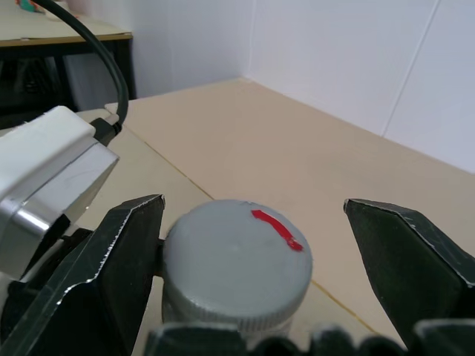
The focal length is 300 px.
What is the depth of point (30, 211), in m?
0.075
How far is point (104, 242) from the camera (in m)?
0.068
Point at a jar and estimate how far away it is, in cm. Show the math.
Location: (238, 259)
Edges: (164, 249), (306, 290)
Apparent size = sqrt((306 - 164)**2 + (290 - 249)**2) = 148 px
True size ~ 4.1 cm
Distance from the camera = focal length * true size / apparent size = 300 * 4.1 / 148 = 8.3 cm
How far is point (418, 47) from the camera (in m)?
0.526
